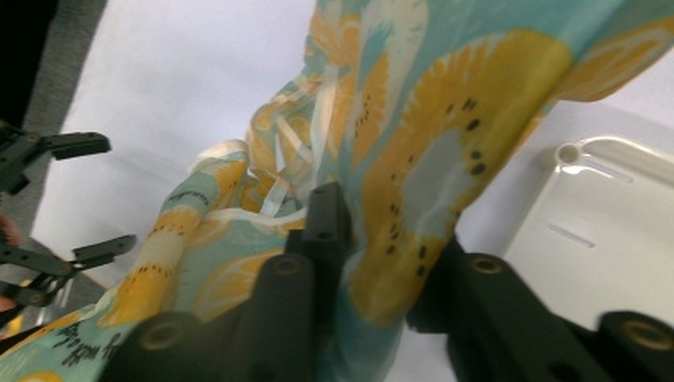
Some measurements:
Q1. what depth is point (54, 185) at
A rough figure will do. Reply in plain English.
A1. I'd estimate 40 centimetres.

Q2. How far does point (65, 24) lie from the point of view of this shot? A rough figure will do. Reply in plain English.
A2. About 128 centimetres.

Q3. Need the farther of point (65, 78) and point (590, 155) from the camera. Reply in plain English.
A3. The farther one is point (65, 78).

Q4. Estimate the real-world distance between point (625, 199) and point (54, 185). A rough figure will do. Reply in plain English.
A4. That's roughly 57 centimetres.

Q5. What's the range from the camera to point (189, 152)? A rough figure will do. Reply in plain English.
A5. Point (189, 152) sits about 35 centimetres away.

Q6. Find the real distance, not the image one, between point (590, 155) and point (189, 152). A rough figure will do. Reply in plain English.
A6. That's roughly 36 centimetres.

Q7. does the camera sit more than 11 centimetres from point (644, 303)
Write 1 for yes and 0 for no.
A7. 1

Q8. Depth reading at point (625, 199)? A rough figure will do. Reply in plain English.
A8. Close to 26 centimetres.

